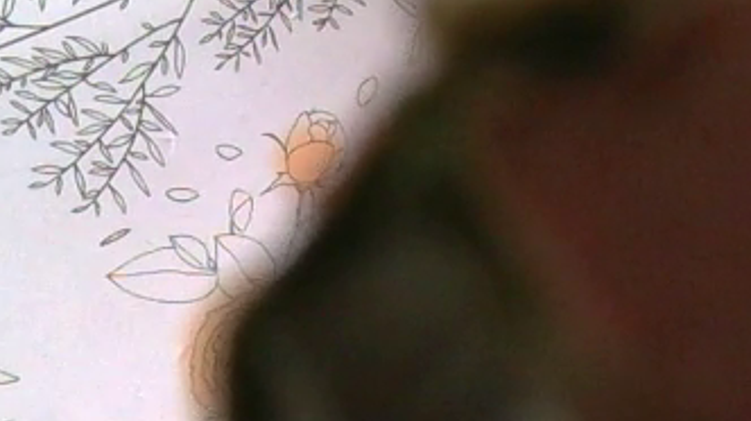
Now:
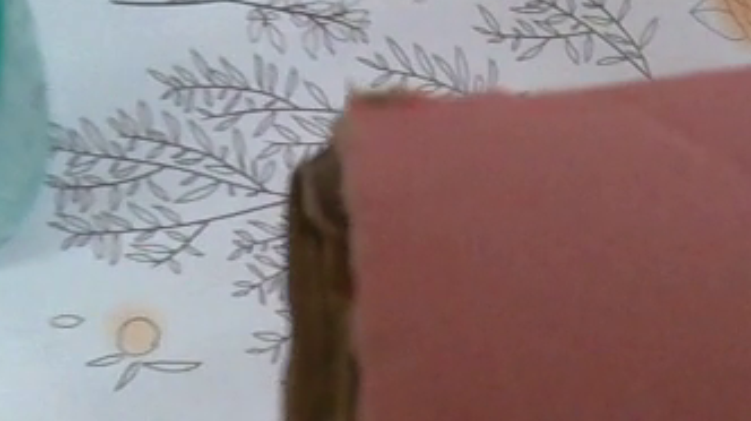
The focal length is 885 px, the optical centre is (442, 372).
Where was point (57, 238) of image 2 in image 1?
out of view
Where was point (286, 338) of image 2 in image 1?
[65, 169]
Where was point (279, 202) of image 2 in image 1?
[28, 36]
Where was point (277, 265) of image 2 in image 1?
[40, 99]
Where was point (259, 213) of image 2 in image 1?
[9, 49]
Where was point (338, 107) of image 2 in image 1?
out of view
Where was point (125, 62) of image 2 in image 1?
out of view
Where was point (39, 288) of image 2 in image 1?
out of view
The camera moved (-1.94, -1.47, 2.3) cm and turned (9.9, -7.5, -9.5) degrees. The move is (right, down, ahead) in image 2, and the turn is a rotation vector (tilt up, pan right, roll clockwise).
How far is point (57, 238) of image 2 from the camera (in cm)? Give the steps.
In image 1: out of view, so can't triangulate
Depth: about 18.3 cm
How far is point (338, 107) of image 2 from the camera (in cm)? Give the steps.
In image 1: out of view, so can't triangulate
Depth: about 19.6 cm
